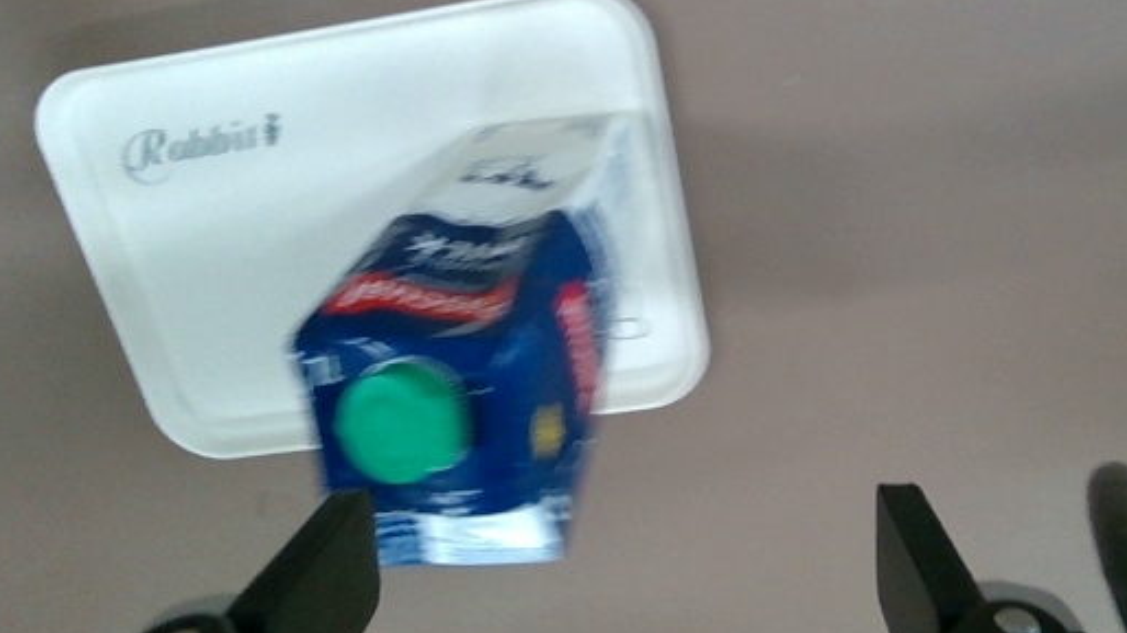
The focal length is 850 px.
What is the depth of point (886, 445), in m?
0.457
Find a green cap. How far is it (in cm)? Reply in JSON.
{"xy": [402, 417], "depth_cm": 21.3}
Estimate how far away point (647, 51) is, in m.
0.384
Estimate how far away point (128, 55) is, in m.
0.405
